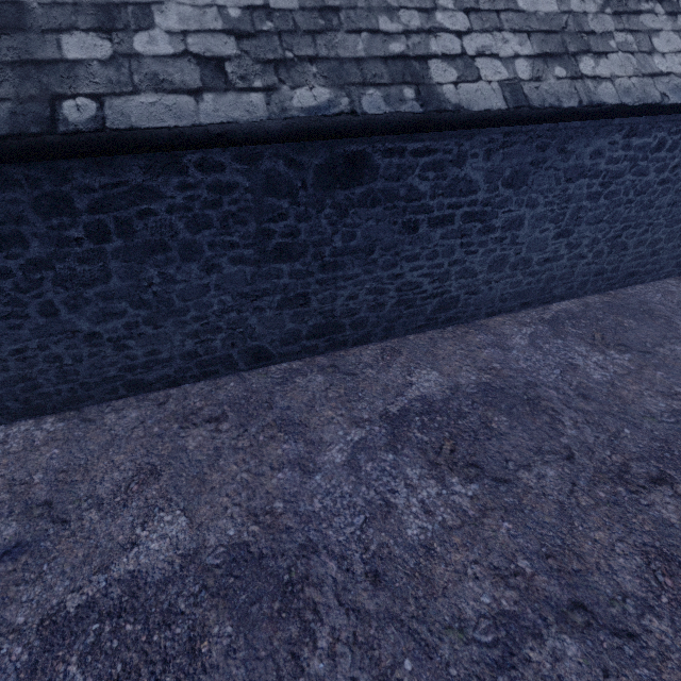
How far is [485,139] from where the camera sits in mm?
3842

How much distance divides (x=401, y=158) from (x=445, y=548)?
12.6 ft

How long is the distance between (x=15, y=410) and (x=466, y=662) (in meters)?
5.17

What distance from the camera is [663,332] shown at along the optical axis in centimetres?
519

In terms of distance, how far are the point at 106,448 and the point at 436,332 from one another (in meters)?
4.57

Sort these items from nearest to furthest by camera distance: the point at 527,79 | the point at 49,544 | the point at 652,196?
the point at 49,544, the point at 527,79, the point at 652,196

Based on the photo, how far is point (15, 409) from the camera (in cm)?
400

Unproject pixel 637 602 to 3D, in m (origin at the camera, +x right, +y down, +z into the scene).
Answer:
(2.26, 1.99, 2.59)

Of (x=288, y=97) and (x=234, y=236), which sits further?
(x=234, y=236)

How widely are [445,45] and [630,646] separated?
5.42m

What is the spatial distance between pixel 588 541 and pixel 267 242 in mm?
4152

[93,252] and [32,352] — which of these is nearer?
[93,252]

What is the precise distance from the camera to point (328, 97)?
3.13 metres

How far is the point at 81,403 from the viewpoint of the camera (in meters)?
4.23

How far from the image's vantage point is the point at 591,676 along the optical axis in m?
2.28

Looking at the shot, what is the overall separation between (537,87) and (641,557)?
4607 mm

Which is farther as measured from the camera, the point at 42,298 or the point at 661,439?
the point at 661,439

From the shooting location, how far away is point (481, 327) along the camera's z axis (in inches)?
213

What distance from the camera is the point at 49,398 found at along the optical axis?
405 cm

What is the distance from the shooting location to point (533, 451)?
362 cm

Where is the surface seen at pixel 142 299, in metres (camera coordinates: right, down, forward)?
(-2.16, -0.45, 3.70)

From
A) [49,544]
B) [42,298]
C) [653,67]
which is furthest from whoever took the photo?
[653,67]

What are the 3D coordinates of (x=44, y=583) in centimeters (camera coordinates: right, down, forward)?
(-241, 198, 277)
